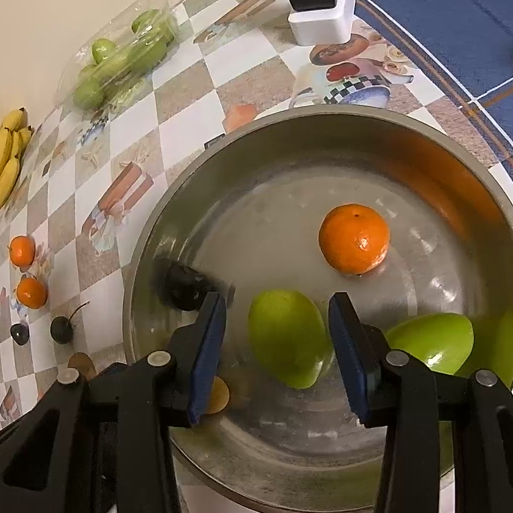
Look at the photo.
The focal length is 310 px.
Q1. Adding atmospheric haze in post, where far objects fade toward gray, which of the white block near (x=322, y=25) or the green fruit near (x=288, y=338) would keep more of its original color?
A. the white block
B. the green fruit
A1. B. the green fruit

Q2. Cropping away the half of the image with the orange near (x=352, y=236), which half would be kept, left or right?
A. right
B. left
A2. B. left

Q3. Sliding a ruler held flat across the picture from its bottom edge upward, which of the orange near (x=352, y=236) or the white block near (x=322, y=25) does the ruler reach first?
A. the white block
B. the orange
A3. B. the orange

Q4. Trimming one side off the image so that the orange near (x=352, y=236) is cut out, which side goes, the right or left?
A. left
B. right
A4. B. right

